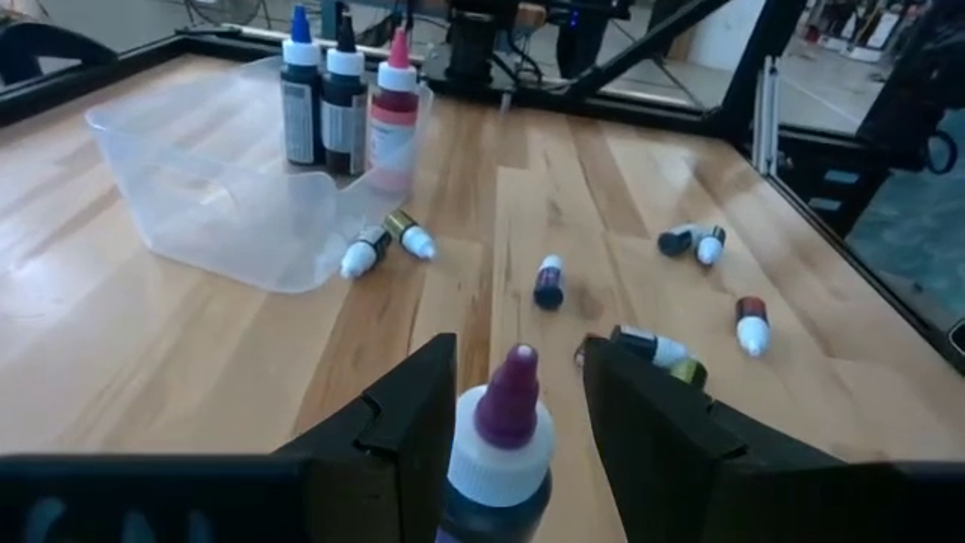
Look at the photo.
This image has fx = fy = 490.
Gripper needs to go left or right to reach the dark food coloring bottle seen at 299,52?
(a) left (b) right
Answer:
(a)
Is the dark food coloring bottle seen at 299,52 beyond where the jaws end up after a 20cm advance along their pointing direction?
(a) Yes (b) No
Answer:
(a)
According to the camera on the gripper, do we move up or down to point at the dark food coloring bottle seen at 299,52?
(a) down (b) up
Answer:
(b)
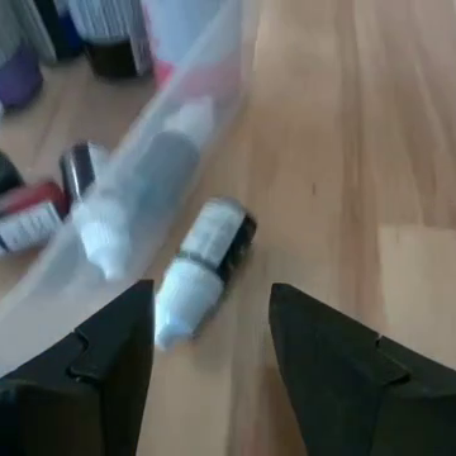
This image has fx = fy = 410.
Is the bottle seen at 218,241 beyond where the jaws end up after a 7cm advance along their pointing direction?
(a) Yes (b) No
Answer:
(b)
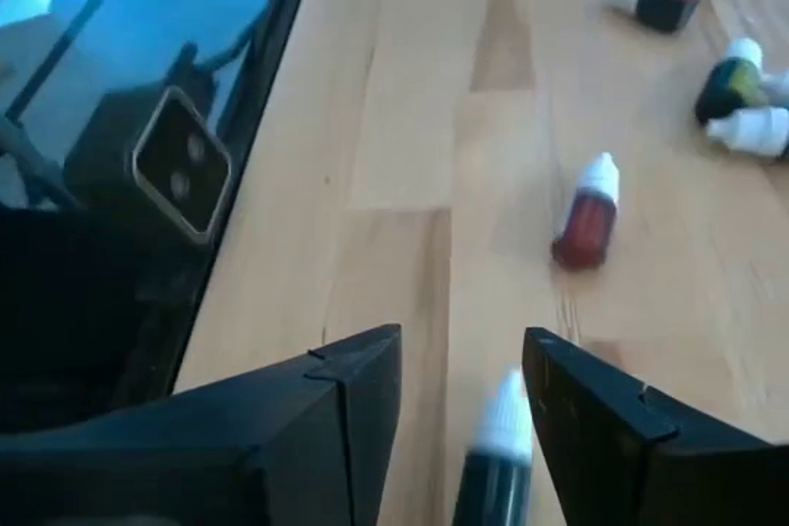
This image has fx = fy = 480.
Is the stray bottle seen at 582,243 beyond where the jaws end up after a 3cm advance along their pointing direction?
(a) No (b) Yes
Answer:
(b)
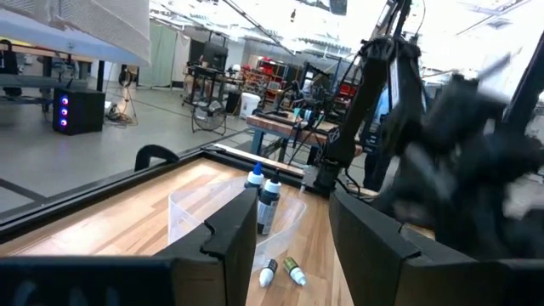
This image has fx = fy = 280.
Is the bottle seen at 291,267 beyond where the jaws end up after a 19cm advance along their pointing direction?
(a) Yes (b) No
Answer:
(a)
